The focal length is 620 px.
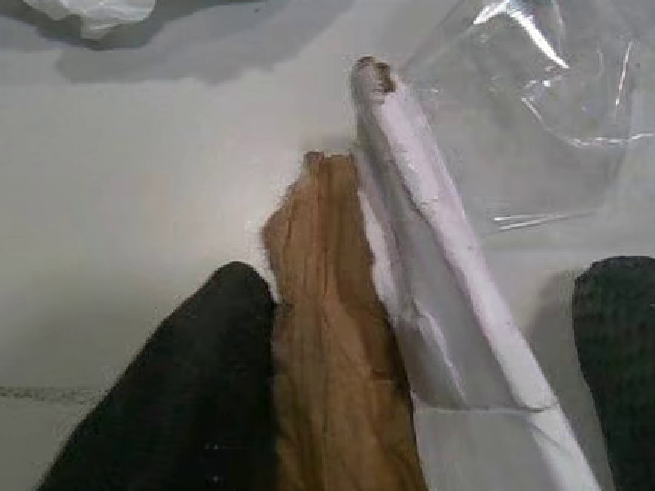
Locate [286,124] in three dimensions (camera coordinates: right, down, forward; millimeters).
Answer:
(-9, -26, 132)

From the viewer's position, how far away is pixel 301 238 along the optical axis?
0.103 m

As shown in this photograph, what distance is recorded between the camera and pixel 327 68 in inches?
5.54

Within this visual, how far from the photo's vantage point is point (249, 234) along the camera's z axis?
0.117m

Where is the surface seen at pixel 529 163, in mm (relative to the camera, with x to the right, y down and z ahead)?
(39, -16, 118)

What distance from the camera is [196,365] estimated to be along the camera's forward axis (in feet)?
0.242

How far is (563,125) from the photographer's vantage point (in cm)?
12.2

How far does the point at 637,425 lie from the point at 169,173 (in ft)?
0.314

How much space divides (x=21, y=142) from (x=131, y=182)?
3.0 centimetres

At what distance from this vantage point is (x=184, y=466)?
0.065m

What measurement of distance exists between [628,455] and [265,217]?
73 mm

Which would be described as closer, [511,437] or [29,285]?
[511,437]

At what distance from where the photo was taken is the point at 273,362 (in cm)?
9.3

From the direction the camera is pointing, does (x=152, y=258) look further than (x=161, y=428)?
Yes

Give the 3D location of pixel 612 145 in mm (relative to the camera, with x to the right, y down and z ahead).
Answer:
(56, -20, 119)

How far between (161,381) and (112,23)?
0.331ft

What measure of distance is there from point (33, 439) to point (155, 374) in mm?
40

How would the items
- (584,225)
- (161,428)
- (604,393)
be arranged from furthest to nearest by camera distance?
(584,225)
(604,393)
(161,428)

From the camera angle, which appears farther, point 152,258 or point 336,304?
point 152,258

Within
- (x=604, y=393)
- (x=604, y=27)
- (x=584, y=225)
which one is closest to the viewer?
(x=604, y=393)

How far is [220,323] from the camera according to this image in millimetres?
83

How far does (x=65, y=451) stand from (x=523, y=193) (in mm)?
87

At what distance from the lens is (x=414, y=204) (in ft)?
0.273
